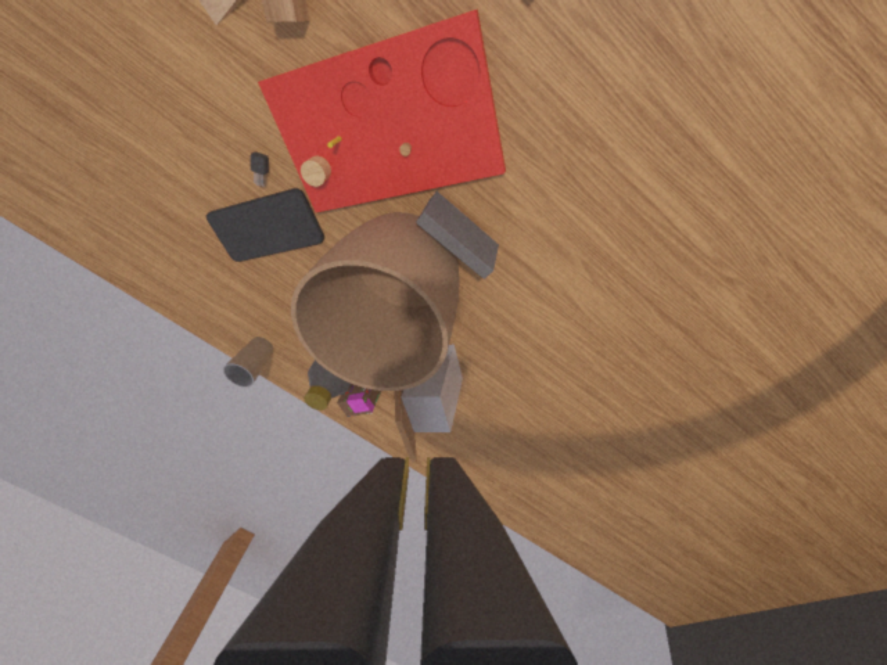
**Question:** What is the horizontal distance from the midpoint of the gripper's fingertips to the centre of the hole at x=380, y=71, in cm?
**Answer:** ~13.3 centimeters

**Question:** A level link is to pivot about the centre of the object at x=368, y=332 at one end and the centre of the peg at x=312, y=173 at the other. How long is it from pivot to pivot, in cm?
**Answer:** ~14.1 centimeters

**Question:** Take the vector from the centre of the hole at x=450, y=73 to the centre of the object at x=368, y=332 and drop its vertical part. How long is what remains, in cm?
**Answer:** ~21.1 centimeters

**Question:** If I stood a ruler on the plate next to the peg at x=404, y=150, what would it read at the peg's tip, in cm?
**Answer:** ~0.8 centimeters

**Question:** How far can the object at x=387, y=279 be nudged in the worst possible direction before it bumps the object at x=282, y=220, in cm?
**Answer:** ~3.6 centimeters

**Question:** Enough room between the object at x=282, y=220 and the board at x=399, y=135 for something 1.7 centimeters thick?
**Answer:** nope

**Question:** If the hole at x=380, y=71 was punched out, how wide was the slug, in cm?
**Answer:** ~2.3 centimeters

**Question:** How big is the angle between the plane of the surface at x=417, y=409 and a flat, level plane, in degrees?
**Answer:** ~0°

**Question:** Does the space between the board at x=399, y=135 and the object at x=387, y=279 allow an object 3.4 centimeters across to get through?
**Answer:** nope

